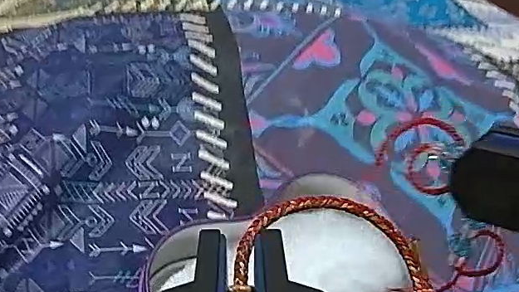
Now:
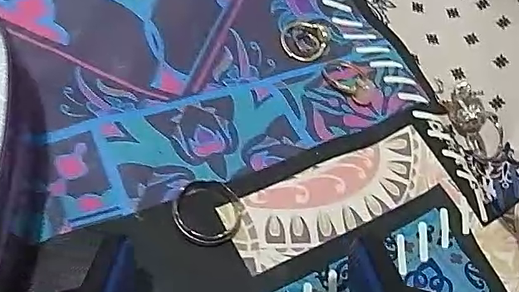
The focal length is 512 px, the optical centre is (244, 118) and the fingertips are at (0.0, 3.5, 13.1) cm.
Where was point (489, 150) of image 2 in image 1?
out of view
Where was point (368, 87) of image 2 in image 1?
out of view
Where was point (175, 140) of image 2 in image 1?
out of view
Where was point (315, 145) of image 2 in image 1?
out of view
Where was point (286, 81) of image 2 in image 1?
out of view
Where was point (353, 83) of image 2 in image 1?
out of view
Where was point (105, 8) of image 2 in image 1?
[419, 212]
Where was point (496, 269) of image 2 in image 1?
out of view
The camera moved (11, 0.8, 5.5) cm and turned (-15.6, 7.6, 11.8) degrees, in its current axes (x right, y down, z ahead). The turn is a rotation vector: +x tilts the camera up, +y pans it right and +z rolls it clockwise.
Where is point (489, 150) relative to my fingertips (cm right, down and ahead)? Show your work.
Same point in image 1: out of view, so can't triangulate
Depth ≈ 20.0 cm
Right of the camera ≈ 10.5 cm
Down from the camera ≈ 1.4 cm
Offset = (right, down, depth) − fingertips = (10.5, 1.4, 20.0) − (0.0, 3.5, 13.1) = (10.5, -2.1, 6.9) cm
Would closing now pinch that exact spot? no
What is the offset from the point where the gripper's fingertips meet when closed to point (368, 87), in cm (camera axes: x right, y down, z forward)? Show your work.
Same point in image 1: out of view, so can't triangulate
Depth ≈ 20.6 cm
Right of the camera = (x − centre x) × depth / focal length = (368 − 244) × 20.6 / 512 = 5.0 cm
Down from the camera = (y − centre y) × depth / focal length = (87 − 118) × 20.6 / 512 = -1.2 cm
Offset = (right, down, depth) − fingertips = (5.0, -1.2, 20.6) − (0.0, 3.5, 13.1) = (5.0, -4.7, 7.5) cm
Would closing now pinch that exact spot? no
